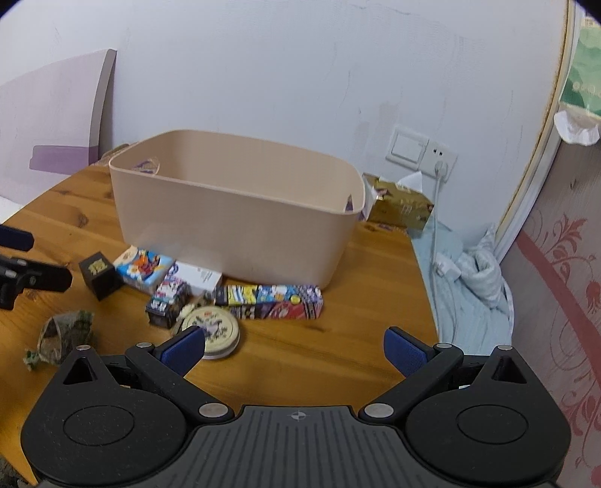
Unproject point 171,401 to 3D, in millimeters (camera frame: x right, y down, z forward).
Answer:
(-33, 35, 61)

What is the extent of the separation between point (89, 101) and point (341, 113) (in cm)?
68.4

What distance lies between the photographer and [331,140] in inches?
24.02

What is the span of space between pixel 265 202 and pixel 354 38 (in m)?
0.51

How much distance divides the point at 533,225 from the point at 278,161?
648 mm

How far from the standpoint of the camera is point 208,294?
0.28m

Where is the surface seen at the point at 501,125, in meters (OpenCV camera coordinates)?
(0.499, -0.344, 0.494)

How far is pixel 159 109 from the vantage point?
1.960 ft

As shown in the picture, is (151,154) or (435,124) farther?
(435,124)

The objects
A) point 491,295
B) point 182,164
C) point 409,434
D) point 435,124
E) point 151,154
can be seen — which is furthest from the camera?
point 435,124

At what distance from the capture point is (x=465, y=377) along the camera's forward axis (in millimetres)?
79

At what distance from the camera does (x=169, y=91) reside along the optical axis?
1.864ft

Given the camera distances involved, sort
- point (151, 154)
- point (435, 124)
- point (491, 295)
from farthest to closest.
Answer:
point (435, 124), point (491, 295), point (151, 154)

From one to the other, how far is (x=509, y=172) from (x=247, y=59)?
0.71 metres

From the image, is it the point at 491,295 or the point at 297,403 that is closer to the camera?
the point at 297,403

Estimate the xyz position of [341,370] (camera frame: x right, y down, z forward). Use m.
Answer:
(0.040, 0.102, 0.255)

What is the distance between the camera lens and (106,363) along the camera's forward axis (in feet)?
0.24

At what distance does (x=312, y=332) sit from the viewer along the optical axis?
11.24 inches

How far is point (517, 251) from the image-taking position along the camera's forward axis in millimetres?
585

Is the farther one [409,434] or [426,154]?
[426,154]

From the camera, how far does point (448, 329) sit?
417 mm

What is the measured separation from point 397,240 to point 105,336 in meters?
0.46

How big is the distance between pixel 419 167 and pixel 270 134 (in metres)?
0.37
